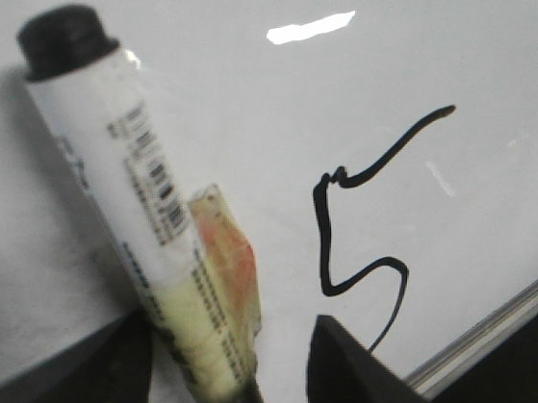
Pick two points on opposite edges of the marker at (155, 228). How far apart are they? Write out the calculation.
Physical size ≈ 1.6 cm
Opposite edges: (115, 249), (191, 211)
Size in the image = √((191 − 115)² + (249 − 211)²) = 85 px
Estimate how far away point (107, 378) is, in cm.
8.3
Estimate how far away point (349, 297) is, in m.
0.16
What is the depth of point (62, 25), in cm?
7.1
